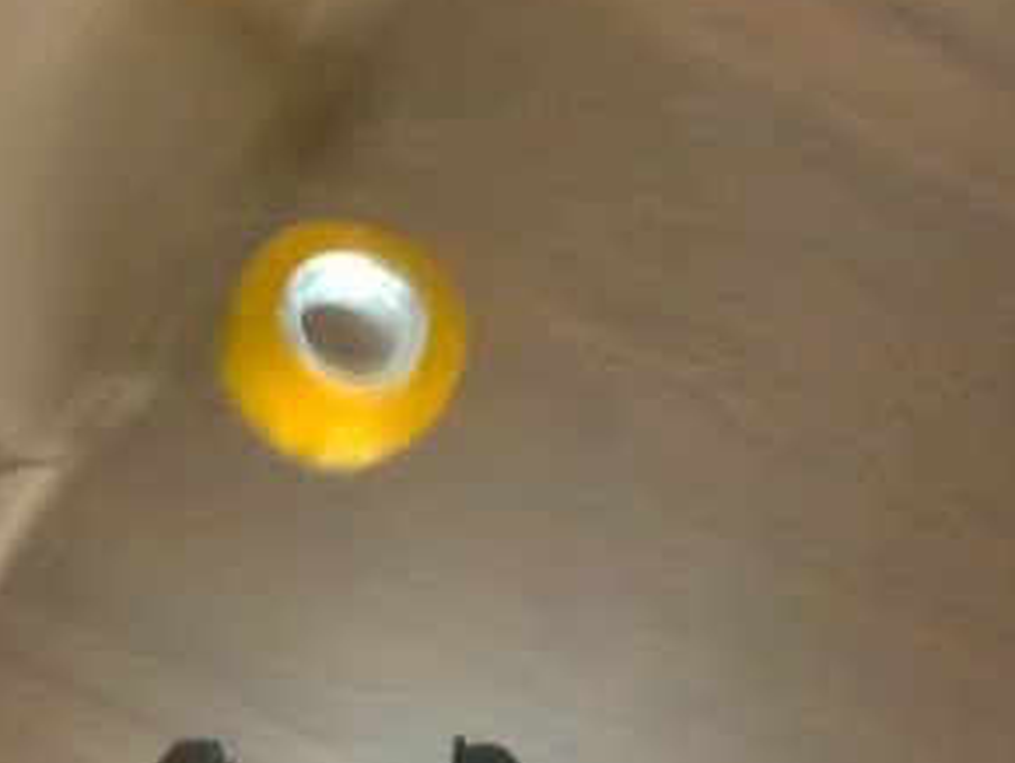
Q: check: width of the tape roll at pixel (348, 327) < 5.6 inches?
A: yes
Q: For this image, determine the depth of the tape roll at pixel (348, 327).
A: 13.3 inches
